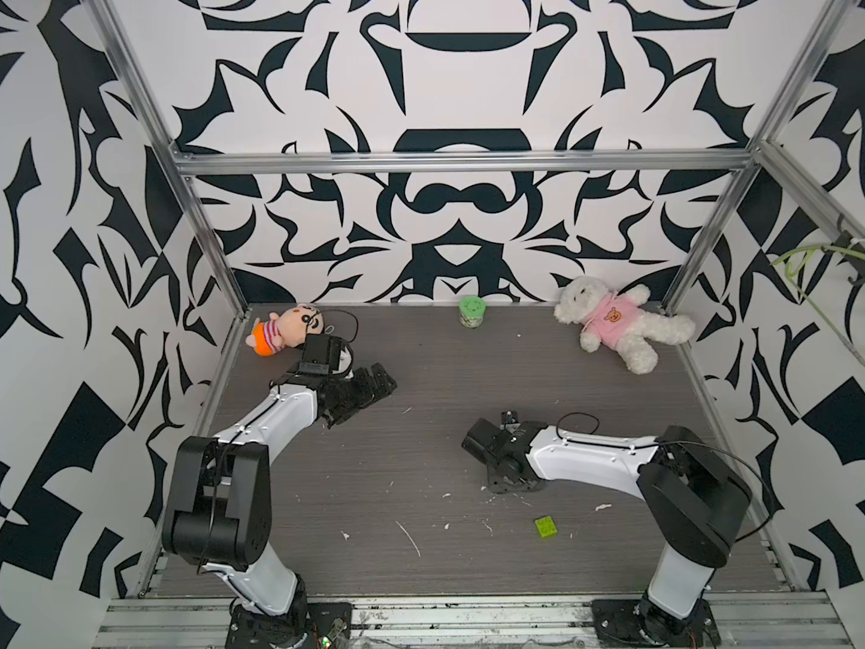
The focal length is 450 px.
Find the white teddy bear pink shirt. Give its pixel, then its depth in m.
(616, 321), 1.087 m
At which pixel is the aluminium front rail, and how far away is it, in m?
(768, 628), 0.767 m
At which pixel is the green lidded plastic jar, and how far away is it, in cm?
(472, 307), 115.5 cm
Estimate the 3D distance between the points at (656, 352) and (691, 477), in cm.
54.5
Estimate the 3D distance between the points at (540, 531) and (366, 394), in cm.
40.9
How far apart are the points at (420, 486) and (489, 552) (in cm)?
17.9
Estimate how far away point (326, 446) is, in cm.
96.6
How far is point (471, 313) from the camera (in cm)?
115.3
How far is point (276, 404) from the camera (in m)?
0.596
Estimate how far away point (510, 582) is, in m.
0.810
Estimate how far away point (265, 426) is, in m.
0.544
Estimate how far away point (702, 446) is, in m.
0.495
